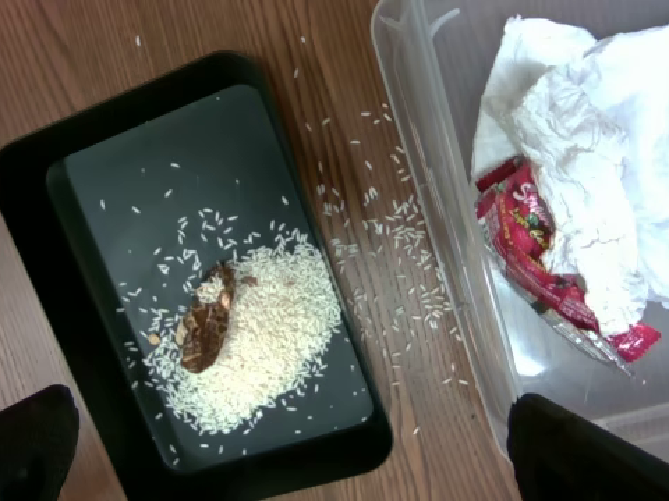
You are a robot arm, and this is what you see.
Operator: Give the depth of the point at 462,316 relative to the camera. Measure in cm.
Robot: 31.0 cm from the camera.
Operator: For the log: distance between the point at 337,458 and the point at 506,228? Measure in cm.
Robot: Straight line: 18.4 cm.
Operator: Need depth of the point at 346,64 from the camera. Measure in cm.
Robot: It's about 28.6 cm away.
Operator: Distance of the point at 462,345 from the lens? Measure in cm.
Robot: The point at 462,345 sits about 31.3 cm away.
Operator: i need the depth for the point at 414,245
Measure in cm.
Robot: Around 30.3 cm.
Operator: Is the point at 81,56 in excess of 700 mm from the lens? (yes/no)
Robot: No.
